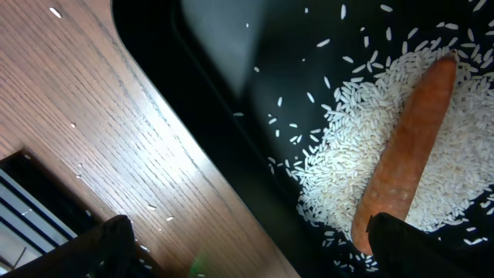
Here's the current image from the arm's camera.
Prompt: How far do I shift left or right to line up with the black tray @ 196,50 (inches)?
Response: Left: 1.2 inches.

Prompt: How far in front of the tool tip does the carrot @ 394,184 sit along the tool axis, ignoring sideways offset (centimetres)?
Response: 4.7 centimetres.

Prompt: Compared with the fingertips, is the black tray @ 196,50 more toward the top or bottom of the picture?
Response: Top.

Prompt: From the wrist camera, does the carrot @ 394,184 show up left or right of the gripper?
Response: Right.

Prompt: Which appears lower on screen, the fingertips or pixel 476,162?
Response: The fingertips.

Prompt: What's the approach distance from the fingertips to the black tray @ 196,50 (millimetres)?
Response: 83 millimetres.

